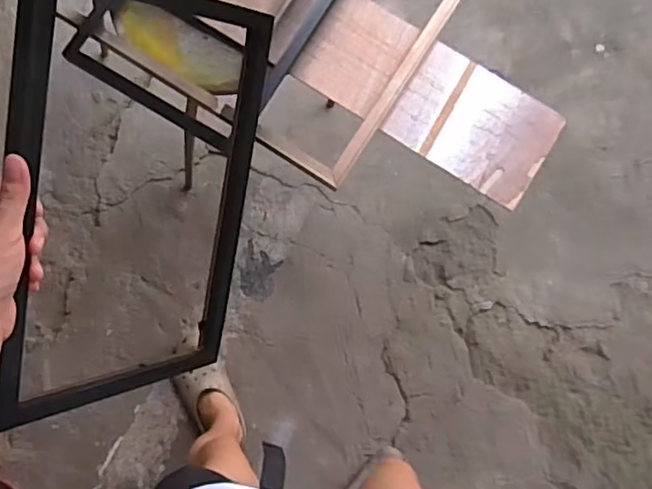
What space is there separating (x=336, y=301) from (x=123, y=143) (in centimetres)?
59.3

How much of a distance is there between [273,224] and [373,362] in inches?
14.35

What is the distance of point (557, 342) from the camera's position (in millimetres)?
1472

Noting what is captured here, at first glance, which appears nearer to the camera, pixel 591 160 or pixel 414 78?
pixel 414 78

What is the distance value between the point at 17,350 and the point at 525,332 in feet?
3.912

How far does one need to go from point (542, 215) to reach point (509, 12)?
1.543 feet

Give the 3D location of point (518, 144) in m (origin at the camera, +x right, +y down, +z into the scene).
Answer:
(0.282, -0.155, 1.010)

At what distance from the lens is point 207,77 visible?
0.970 metres

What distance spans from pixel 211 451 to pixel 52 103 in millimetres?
863

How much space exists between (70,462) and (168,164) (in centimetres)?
68.3

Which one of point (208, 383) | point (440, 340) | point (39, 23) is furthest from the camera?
point (440, 340)

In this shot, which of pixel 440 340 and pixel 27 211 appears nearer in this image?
pixel 27 211

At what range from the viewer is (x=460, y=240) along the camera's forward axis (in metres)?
1.450

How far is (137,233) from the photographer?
1330 millimetres

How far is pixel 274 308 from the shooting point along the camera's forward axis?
1.366 m

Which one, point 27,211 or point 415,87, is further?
point 415,87

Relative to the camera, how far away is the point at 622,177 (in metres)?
1.520

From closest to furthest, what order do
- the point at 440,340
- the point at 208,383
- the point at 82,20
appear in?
the point at 82,20, the point at 208,383, the point at 440,340

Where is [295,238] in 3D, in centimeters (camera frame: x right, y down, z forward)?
(-7.4, -1.6, 139.1)

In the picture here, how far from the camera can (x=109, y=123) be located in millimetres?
1329

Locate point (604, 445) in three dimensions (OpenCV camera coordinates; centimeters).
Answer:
(55.7, 41.2, 146.6)

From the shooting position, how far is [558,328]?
147.1 cm

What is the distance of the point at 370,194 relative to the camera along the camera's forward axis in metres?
1.430
